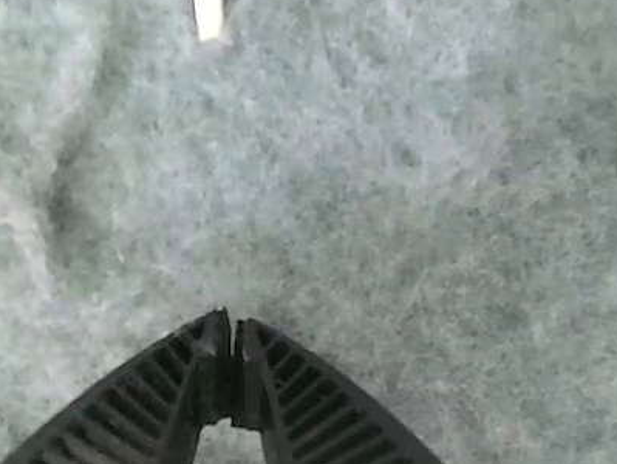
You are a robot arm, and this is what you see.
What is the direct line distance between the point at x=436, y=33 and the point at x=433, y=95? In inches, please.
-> 0.4in.
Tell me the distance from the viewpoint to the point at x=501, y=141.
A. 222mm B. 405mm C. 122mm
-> C
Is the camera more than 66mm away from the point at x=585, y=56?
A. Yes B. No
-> A
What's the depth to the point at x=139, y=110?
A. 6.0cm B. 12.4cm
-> B
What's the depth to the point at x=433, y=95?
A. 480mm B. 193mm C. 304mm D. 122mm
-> D
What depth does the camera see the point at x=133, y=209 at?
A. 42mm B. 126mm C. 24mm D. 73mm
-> B
